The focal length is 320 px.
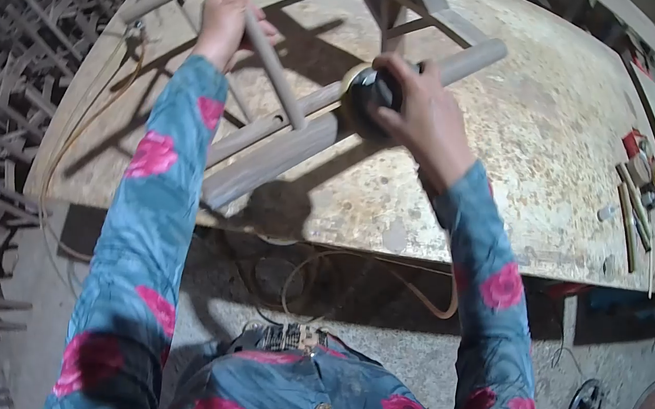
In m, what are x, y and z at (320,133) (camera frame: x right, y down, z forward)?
(-0.007, -0.084, 0.377)

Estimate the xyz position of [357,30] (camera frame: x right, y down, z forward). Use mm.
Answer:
(109, -502, 834)

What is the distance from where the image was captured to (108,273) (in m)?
0.199

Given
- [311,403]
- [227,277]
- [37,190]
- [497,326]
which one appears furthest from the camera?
[227,277]

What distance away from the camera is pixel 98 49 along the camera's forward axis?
813 mm

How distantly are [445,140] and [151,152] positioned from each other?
0.886 ft

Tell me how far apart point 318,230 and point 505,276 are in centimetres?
39.7

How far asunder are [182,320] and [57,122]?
0.940m

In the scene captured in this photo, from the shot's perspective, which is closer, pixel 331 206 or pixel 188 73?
pixel 188 73

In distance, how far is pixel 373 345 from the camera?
4.025 feet

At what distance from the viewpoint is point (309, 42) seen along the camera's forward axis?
79.8 cm

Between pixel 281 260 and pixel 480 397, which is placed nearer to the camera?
pixel 480 397

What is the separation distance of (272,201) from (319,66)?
1.230 ft

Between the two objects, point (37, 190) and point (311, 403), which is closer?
point (311, 403)

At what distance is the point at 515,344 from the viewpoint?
281 mm

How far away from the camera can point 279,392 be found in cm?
22.5

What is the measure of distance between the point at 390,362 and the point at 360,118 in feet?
3.682

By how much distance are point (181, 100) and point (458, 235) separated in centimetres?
29.5

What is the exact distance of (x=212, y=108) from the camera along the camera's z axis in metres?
0.286

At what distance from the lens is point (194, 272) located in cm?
126.7

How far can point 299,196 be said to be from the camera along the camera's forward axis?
2.125ft

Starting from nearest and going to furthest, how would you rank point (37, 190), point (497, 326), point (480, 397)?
1. point (480, 397)
2. point (497, 326)
3. point (37, 190)

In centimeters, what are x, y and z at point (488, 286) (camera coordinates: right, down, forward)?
(17.1, 8.0, 29.6)
